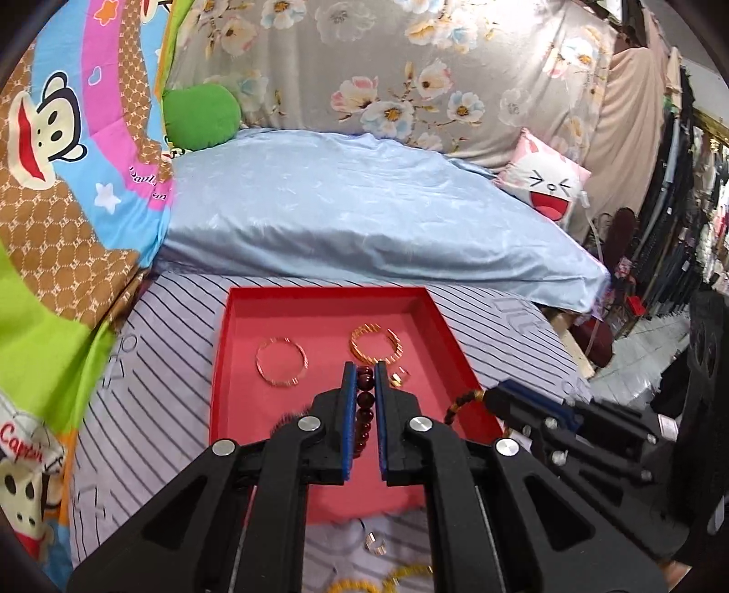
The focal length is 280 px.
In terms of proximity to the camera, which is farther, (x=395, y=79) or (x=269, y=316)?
(x=395, y=79)

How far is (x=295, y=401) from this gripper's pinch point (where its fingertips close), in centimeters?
15.4

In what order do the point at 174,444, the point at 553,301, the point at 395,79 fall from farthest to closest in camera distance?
1. the point at 395,79
2. the point at 553,301
3. the point at 174,444

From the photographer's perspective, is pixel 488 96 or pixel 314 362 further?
pixel 488 96

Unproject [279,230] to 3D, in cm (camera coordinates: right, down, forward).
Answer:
(-13.6, -10.6, 43.0)

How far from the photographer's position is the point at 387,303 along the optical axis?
0.355 m

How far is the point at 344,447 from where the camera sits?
72 mm

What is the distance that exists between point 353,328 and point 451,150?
1130 mm

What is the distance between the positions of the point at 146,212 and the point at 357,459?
498mm

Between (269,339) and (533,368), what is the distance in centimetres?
35.2

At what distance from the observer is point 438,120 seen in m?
1.004

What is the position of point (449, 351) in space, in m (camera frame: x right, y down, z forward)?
(0.094, 0.061, 0.295)

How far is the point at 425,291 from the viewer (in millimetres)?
348

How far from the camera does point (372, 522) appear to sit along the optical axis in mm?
176

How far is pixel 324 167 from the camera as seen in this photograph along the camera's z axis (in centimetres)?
70.3

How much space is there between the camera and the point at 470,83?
2.823ft

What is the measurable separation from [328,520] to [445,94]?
1306 millimetres

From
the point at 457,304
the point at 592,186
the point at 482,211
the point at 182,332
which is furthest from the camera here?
the point at 592,186

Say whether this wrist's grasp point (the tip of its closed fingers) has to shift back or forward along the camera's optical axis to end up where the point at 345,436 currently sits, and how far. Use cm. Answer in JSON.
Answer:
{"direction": "back", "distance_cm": 5.5}

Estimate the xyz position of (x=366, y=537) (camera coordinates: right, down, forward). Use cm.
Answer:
(0.1, 19.4, 16.5)

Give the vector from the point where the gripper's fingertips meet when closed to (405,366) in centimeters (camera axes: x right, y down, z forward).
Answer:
(4.6, 4.5, 17.8)

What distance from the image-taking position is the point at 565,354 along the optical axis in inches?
14.72

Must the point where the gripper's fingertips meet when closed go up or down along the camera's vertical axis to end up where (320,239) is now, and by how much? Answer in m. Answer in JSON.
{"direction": "up", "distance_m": 0.129}

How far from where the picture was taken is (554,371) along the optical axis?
0.336 meters

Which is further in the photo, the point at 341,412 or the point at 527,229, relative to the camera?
the point at 527,229

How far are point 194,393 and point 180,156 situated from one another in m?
0.802

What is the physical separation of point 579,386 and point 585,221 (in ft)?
3.957
